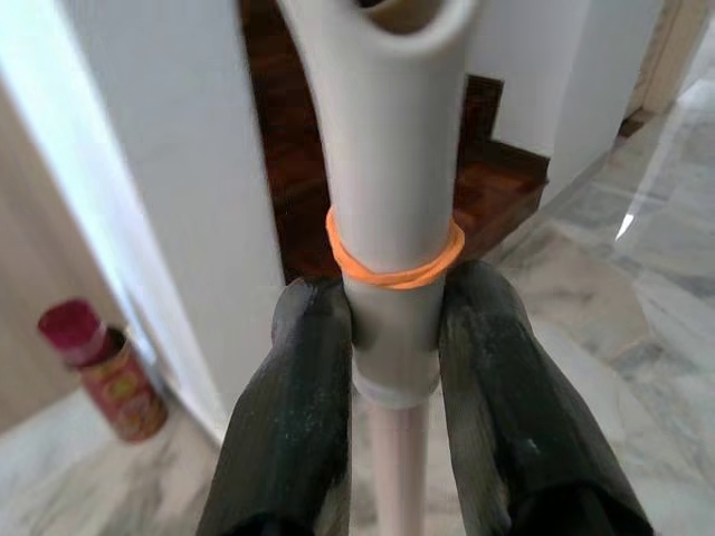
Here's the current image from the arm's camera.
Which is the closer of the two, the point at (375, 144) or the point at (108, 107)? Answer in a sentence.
Of the two, the point at (375, 144) and the point at (108, 107), the one nearest the camera is the point at (375, 144).
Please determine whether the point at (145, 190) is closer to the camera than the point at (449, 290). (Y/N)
N
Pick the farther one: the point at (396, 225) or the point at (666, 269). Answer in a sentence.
Of the pair the point at (396, 225) and the point at (666, 269), the one farther out is the point at (666, 269).
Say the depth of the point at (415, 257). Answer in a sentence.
The z-distance from the camera to the point at (415, 257) is 0.07 m.
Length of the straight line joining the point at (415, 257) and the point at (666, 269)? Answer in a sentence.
Taking depth into account, the point at (415, 257) and the point at (666, 269) are 1.39 m apart.
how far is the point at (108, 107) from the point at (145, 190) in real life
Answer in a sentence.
distance from the point at (145, 190) to the point at (108, 107) is roughly 0.08 m
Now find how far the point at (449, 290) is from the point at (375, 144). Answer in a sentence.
The distance from the point at (375, 144) to the point at (449, 290) is 0.04 m.
